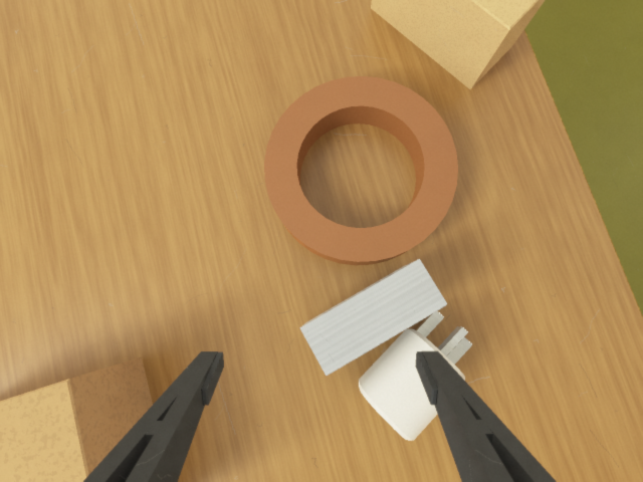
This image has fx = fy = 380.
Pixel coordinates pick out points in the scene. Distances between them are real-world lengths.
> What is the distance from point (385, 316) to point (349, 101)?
13.1 cm.
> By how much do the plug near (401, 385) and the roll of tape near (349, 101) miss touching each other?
3.8 cm.
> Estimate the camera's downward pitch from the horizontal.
81°.
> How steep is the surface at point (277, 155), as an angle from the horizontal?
0°.
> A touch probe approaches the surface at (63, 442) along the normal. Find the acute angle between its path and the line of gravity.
0°.
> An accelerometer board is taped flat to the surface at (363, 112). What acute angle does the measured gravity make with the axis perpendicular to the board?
90°.
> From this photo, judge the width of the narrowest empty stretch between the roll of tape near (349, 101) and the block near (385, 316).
0.7 cm.
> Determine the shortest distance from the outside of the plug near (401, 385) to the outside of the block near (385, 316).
0.5 cm.
